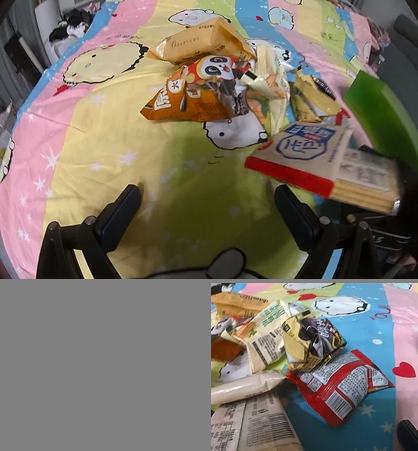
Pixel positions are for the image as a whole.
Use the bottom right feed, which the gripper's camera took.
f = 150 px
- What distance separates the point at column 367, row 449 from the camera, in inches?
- 3.4 in from the camera.
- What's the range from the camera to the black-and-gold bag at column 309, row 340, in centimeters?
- Depth: 11.6 cm.
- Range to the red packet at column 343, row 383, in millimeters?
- I'd say 111 mm.
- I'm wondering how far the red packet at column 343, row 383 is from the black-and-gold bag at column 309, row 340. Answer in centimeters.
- Around 4.3 cm.
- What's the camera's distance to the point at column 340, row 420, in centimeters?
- Roughly 9.9 cm from the viewpoint.
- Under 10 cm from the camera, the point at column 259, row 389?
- Yes.
